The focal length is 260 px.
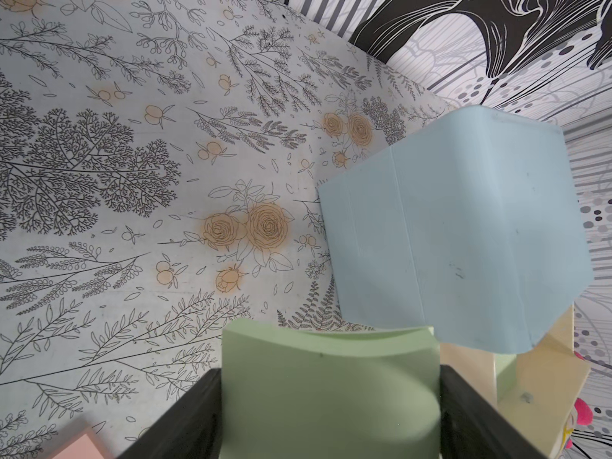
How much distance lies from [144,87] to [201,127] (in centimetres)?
4.6

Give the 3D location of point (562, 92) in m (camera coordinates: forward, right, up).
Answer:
(0.442, 0.475, 0.238)

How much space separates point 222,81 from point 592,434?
2.954ft

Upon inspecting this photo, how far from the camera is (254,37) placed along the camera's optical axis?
0.265 meters

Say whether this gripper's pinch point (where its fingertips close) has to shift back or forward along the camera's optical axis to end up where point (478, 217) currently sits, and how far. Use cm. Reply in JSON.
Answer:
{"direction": "forward", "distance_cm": 3.8}

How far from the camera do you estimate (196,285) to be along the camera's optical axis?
8.21 inches

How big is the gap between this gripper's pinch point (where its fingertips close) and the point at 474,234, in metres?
0.105

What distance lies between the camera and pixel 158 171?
20.8 centimetres

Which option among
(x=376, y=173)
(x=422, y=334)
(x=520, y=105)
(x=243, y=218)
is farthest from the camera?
(x=520, y=105)

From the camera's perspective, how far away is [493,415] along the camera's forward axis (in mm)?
64

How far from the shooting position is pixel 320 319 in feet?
0.839

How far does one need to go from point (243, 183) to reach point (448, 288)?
182mm

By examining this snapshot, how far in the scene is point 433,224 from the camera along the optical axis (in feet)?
0.499

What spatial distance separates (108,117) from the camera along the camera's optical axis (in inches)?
7.77

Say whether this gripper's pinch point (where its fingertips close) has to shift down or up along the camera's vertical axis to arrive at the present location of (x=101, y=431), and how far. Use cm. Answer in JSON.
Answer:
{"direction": "down", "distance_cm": 6.8}

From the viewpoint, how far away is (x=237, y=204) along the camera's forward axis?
0.233m

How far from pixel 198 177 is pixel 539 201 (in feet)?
0.818

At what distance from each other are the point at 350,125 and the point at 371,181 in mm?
143

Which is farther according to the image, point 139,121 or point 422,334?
point 139,121

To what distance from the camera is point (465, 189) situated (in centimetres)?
13.4

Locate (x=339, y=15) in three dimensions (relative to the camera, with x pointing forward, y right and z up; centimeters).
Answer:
(31.0, 4.2, 24.1)

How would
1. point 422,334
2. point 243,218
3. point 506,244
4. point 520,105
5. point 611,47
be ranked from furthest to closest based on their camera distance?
point 520,105 → point 611,47 → point 243,218 → point 506,244 → point 422,334

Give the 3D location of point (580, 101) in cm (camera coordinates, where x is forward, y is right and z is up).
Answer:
(46.2, 53.5, 23.5)

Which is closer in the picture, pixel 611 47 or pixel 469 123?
pixel 469 123

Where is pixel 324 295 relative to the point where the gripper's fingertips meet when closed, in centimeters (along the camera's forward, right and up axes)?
(16.7, 1.3, -1.2)

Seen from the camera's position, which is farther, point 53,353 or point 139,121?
point 139,121

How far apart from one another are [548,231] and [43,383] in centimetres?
32.5
